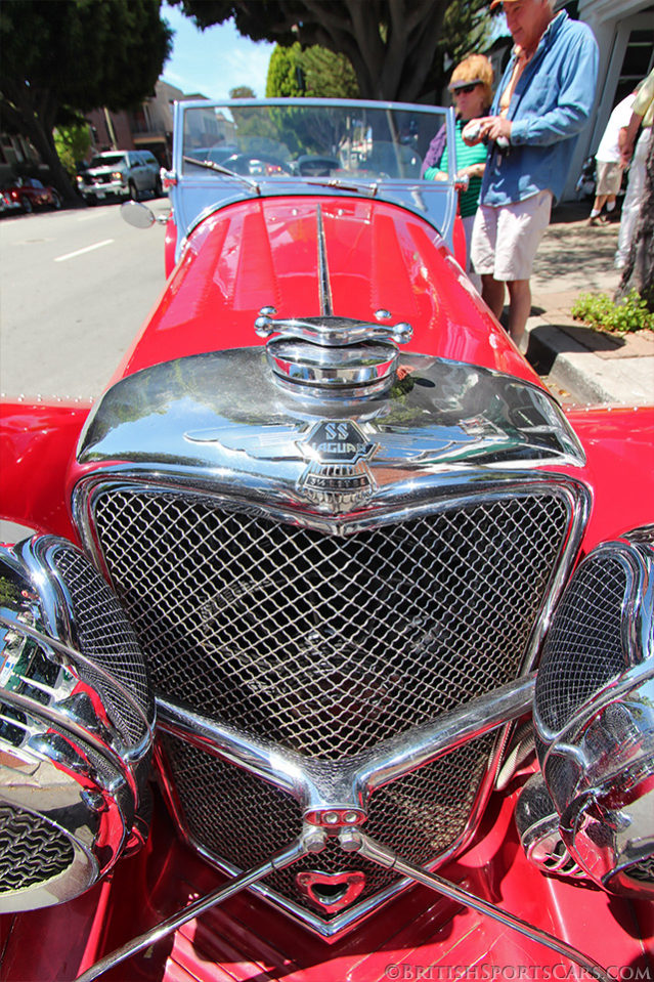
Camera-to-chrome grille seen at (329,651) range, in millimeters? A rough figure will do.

Around 872 mm.

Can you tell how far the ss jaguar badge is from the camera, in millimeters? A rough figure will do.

Around 781 mm.

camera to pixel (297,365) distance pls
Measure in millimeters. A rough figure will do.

Around 847 mm.

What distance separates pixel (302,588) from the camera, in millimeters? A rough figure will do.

Around 847 mm.

